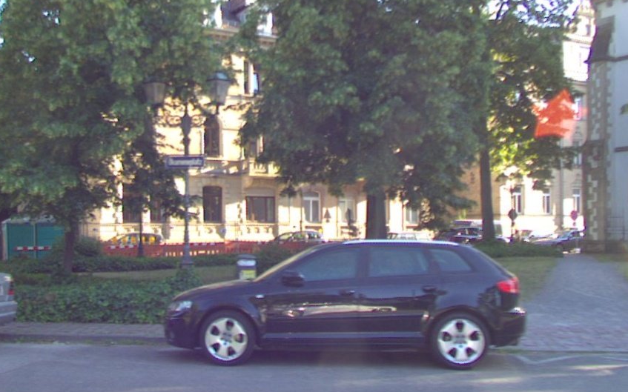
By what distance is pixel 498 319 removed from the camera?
8388 mm

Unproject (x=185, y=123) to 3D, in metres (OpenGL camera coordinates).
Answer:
(-2.26, 1.23, -12.80)

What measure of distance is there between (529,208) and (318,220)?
20329 millimetres

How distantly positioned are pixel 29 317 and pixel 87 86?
385cm

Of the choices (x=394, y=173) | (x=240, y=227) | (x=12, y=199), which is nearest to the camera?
(x=12, y=199)

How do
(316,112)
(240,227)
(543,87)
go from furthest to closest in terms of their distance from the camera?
(240,227) > (543,87) > (316,112)

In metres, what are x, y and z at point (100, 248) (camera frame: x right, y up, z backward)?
(-7.19, -1.73, -24.19)

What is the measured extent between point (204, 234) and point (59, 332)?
1335 inches

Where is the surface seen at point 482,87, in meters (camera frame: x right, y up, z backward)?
(4.26, 2.71, -19.89)

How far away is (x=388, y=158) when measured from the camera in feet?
53.1

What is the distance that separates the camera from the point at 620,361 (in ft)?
30.2

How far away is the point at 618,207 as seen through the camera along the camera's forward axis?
3736 cm

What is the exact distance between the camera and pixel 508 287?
8372mm

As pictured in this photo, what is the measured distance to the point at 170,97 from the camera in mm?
13093

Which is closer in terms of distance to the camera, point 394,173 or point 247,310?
point 247,310

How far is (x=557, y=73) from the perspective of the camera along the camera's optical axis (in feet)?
109

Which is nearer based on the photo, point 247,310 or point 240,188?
point 247,310

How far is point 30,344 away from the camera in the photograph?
10068 millimetres

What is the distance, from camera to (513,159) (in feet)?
131

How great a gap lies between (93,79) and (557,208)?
5583 centimetres

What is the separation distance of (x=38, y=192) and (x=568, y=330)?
803 cm

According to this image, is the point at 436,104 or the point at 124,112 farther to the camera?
the point at 436,104

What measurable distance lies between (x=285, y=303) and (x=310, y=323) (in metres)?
0.35
